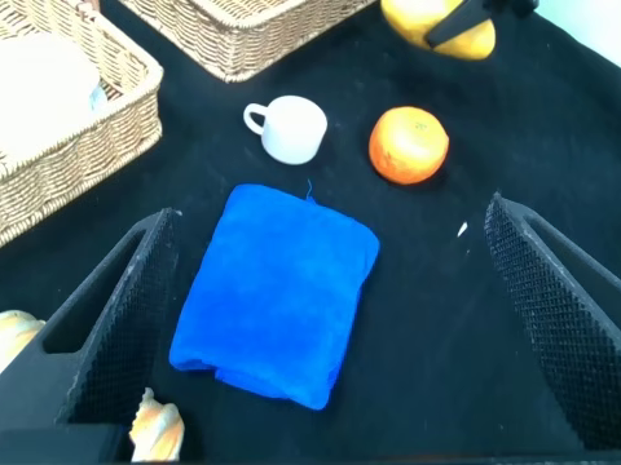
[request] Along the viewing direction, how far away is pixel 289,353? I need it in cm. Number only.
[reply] 25.7
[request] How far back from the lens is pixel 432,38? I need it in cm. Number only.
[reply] 38.2
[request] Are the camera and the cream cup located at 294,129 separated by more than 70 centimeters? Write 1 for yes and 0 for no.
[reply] 0
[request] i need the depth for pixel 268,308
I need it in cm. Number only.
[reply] 28.0
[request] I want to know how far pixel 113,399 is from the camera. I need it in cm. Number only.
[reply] 7.8
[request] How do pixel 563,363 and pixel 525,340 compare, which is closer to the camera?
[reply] pixel 563,363
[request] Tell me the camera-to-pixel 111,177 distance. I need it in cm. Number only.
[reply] 33.8
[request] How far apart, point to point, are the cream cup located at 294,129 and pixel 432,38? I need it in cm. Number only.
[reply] 15.4
